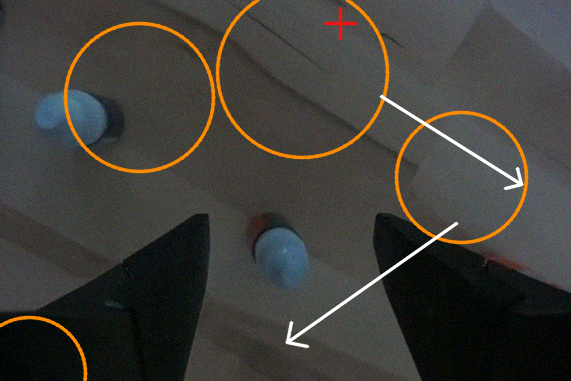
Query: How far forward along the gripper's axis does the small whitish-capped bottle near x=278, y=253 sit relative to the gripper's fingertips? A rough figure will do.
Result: Close to 0.01 m.
